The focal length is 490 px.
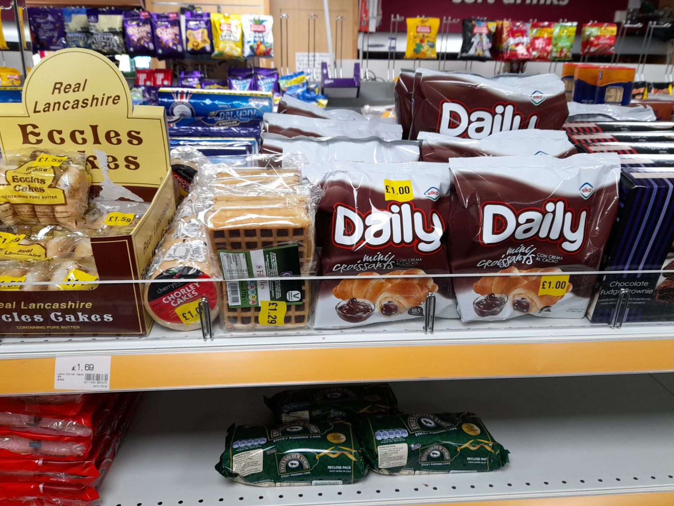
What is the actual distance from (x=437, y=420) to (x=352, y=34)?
5.89 metres

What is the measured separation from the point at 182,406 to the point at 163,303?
526mm

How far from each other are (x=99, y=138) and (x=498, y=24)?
351 cm

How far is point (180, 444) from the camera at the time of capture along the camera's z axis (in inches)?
46.2

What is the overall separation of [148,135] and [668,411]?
149 cm

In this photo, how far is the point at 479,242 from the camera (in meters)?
0.95

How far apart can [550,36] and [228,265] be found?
3.52 meters

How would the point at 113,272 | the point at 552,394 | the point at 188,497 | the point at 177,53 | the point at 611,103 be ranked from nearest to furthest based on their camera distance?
1. the point at 113,272
2. the point at 188,497
3. the point at 552,394
4. the point at 611,103
5. the point at 177,53

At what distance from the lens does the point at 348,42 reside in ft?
20.2

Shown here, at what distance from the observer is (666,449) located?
1186 millimetres

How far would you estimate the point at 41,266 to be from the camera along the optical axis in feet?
2.95

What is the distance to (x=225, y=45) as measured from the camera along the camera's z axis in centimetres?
389

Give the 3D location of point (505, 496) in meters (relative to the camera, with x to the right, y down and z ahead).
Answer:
(0.35, 0.51, 1.03)

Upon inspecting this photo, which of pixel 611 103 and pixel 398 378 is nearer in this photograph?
pixel 398 378

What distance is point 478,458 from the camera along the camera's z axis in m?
1.09

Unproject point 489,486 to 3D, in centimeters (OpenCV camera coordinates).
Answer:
(33, 50, 106)

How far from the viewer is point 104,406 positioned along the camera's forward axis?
105cm

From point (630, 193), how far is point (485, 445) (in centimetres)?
61

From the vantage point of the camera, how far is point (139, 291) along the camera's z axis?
0.86m

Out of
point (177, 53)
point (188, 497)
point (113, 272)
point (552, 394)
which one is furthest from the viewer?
point (177, 53)

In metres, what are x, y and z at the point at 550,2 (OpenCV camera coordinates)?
(2.99, -3.51, 6.78)

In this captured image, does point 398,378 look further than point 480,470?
No

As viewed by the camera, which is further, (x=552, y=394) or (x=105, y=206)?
(x=552, y=394)
